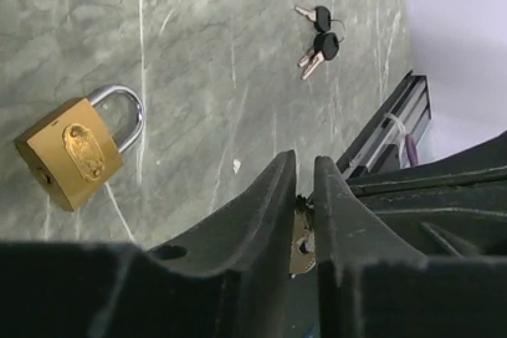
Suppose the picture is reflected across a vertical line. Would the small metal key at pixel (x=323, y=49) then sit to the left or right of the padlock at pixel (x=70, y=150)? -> Left.
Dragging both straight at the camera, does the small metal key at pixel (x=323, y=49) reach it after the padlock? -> Yes.
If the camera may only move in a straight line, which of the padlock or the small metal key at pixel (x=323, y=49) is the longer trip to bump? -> The small metal key.
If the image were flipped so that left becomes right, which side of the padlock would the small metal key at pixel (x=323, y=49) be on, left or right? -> Left.
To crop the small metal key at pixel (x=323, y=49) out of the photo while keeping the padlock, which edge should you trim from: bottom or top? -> Top.
